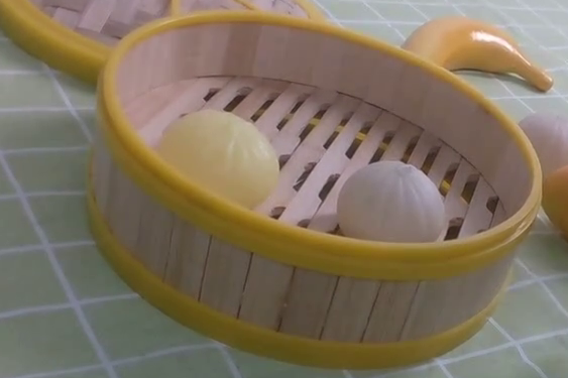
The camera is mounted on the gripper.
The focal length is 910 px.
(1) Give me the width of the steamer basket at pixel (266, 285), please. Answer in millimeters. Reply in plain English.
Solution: Edge to edge, the steamer basket at pixel (266, 285) spans 195mm.
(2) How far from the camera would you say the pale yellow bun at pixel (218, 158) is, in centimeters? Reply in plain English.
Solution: Measured from the camera, the pale yellow bun at pixel (218, 158) is 40.0cm away.
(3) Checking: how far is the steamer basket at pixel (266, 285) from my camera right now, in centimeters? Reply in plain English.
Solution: The steamer basket at pixel (266, 285) has a depth from the camera of 37.3cm.
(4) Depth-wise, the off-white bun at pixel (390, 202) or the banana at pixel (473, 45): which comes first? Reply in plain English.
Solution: From the camera's viewpoint, the closer of the off-white bun at pixel (390, 202) and the banana at pixel (473, 45) is the off-white bun.
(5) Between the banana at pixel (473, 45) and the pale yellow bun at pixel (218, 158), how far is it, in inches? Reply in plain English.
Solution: Measured in 3D, the distance from the pale yellow bun at pixel (218, 158) to the banana at pixel (473, 45) is 13.3in.
